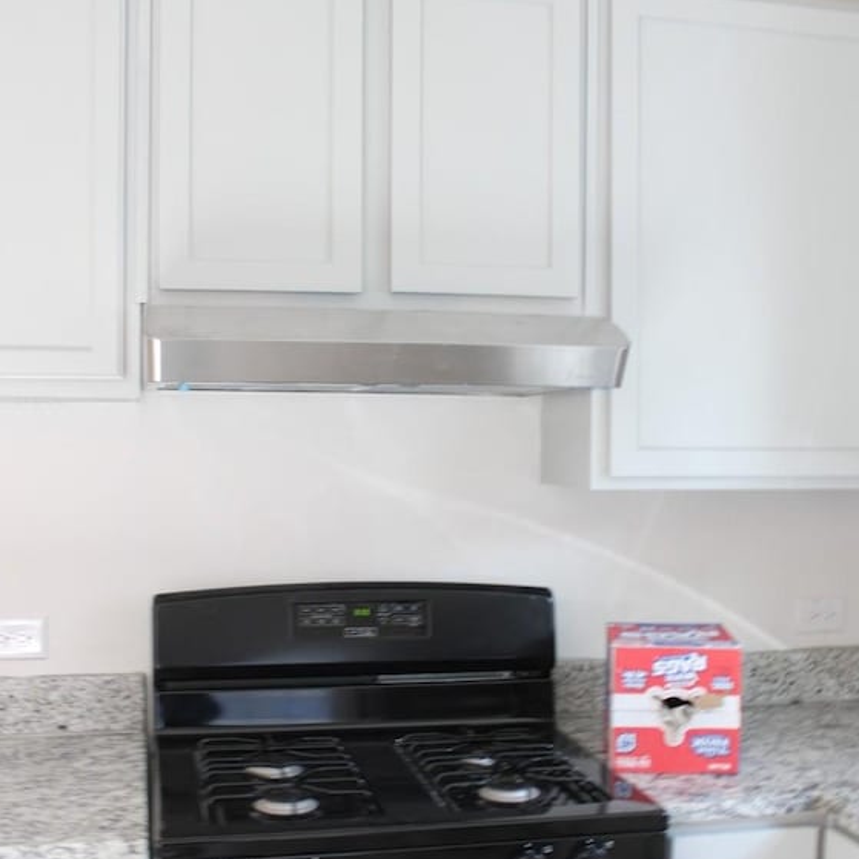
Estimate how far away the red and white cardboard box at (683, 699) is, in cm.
206.8
